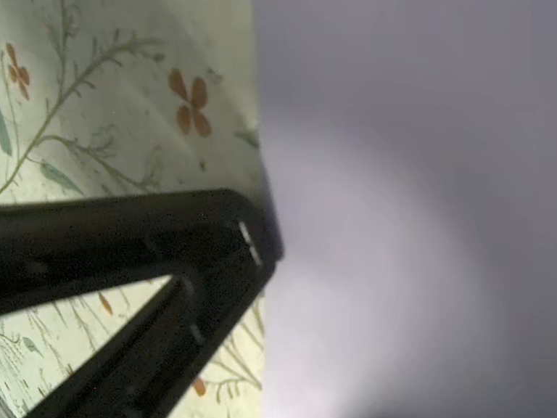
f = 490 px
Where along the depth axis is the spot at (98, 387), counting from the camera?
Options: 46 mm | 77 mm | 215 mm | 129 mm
77 mm
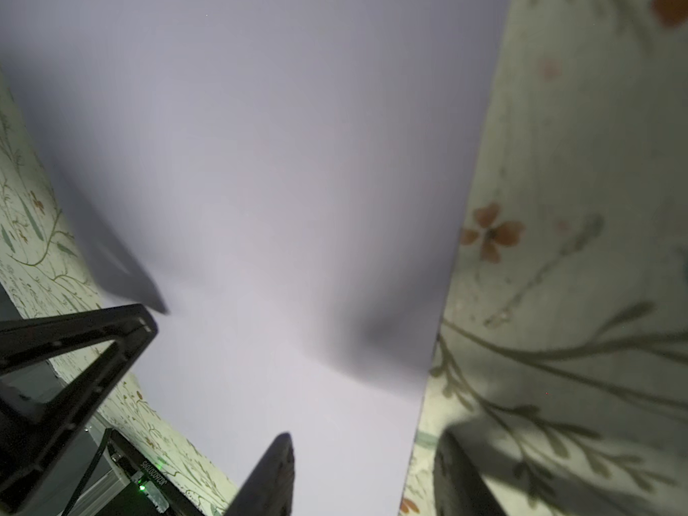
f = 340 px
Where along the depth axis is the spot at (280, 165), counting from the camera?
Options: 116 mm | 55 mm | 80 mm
80 mm
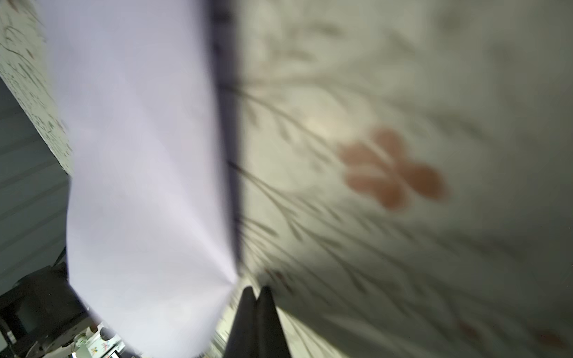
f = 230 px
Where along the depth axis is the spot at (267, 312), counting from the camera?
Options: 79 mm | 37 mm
79 mm
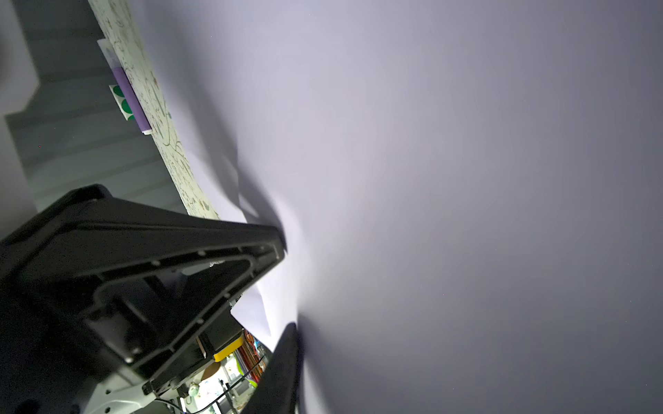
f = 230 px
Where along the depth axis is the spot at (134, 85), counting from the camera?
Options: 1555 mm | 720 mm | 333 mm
333 mm
